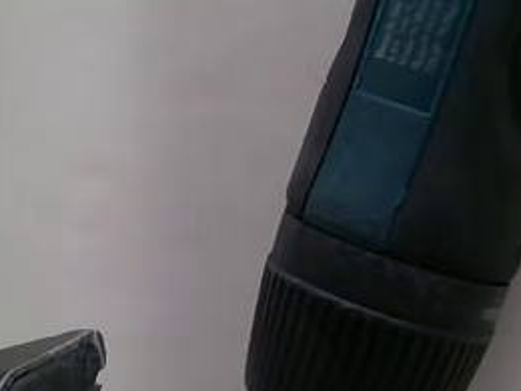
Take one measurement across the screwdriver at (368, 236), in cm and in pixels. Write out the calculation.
Actual span ≈ 3.4 cm
Edge pixels: (287, 207), (505, 286)
Span in the image = √((505 - 287)² + (286 - 207)²) = 232 px
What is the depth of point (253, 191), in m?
0.15
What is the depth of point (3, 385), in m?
0.08
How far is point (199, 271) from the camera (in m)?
0.15
